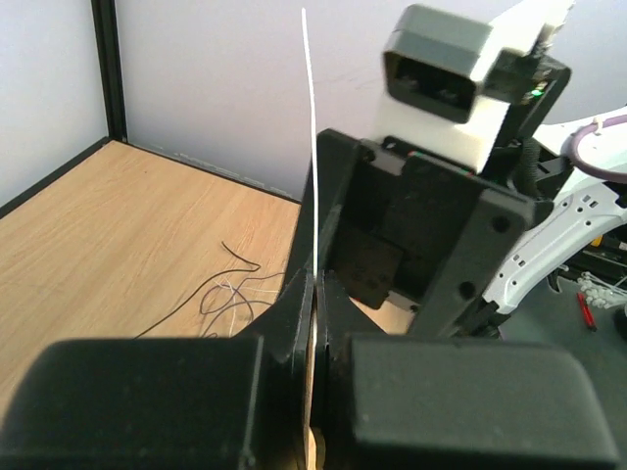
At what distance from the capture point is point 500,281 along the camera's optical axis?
1.627 ft

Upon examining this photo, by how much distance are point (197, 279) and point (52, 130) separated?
0.421 m

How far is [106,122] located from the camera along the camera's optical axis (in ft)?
2.835

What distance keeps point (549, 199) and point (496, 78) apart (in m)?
0.195

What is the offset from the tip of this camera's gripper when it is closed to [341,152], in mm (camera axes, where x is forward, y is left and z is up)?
(34, -19, 58)

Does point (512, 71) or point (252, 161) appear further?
point (252, 161)

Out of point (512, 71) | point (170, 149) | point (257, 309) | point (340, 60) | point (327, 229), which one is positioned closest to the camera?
point (512, 71)

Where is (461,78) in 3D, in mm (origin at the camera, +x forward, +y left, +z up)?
(146, -57, 60)

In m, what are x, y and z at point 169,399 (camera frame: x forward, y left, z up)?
(0.031, 0.012, -0.013)

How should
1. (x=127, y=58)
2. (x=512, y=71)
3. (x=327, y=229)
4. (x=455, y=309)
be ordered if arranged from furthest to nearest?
(x=127, y=58) > (x=327, y=229) > (x=455, y=309) > (x=512, y=71)

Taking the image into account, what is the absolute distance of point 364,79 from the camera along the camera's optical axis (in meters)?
0.694

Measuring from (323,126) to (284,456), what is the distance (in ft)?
2.466

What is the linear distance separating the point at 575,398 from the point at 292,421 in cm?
4.2

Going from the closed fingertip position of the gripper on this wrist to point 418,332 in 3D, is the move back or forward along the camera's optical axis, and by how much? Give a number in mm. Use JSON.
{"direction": "forward", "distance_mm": 25}

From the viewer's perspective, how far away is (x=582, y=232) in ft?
1.463

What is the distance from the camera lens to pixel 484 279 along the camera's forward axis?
16.6cm

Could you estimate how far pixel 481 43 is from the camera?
0.465ft

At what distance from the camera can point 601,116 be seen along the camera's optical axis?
0.346 metres

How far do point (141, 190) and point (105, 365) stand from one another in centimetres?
77.9

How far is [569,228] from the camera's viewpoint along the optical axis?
1.487ft

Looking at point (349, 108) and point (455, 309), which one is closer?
point (455, 309)

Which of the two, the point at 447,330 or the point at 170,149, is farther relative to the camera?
the point at 170,149

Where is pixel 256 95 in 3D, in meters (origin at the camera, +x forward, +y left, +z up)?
(0.764, 0.116, 0.281)

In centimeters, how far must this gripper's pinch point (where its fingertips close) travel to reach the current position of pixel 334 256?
7.6

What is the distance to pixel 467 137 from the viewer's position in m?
0.173

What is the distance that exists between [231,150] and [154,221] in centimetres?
26.2

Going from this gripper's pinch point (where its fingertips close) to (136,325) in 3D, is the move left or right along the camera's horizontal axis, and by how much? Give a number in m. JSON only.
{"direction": "left", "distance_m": 0.245}
